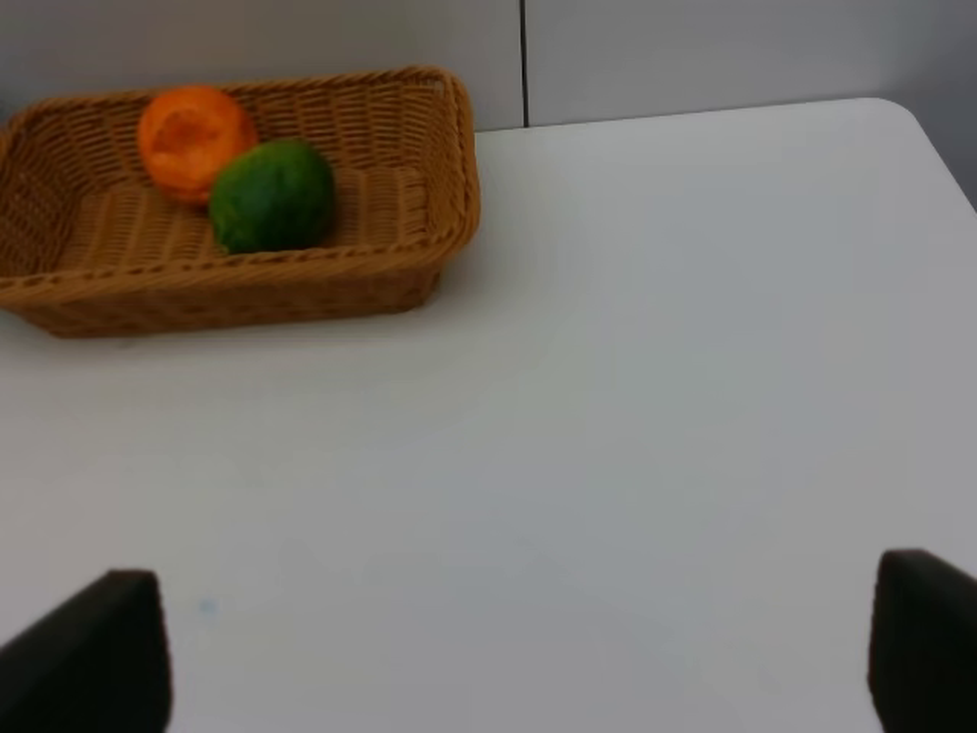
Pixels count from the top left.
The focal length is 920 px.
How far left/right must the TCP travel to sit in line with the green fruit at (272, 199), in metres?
0.125 m to the left
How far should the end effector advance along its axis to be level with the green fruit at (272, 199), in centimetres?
42.6 cm
